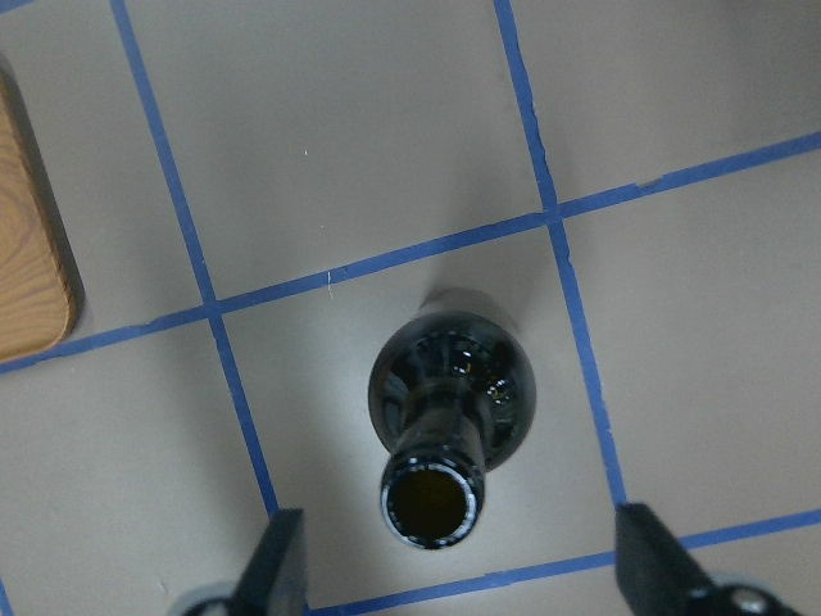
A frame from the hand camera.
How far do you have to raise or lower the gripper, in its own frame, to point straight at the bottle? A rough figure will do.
Up by 12 mm.
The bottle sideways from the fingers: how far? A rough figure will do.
Left by 5 mm.
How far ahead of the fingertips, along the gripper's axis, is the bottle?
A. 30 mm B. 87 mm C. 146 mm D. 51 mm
D
